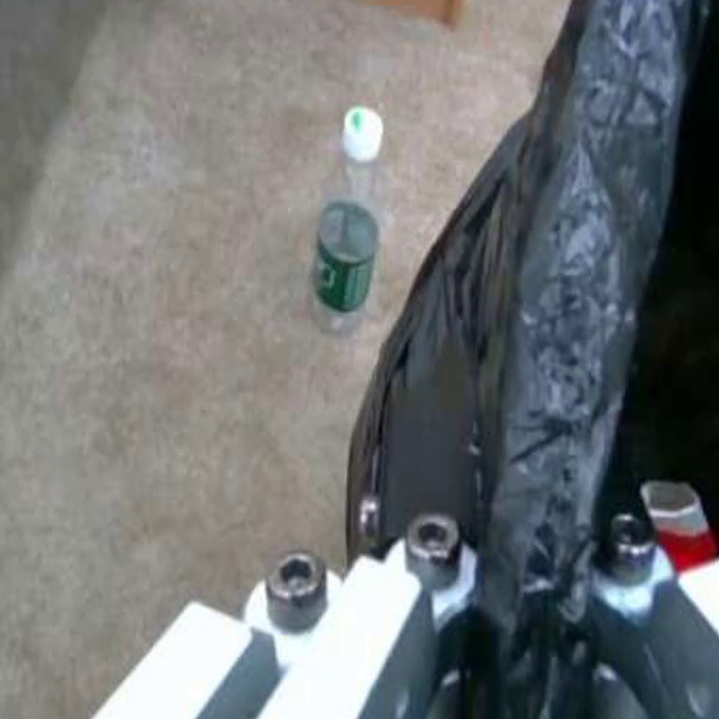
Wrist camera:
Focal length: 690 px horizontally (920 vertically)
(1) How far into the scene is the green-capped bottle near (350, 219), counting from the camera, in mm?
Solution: 607 mm.
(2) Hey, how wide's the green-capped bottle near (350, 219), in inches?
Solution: 2.1 in.
